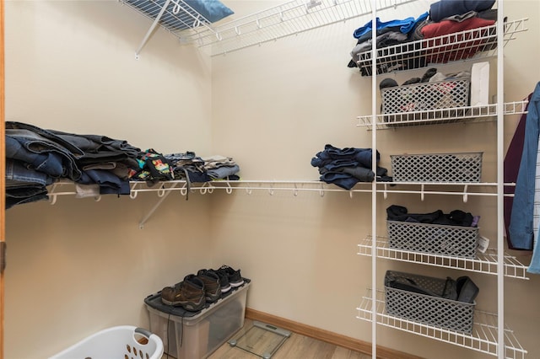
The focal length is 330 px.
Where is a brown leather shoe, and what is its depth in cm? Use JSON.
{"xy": [186, 294], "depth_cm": 162.0}
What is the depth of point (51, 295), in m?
1.33
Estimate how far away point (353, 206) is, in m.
1.67
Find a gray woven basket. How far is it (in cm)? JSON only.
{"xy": [433, 238], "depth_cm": 132.6}
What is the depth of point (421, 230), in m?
1.35
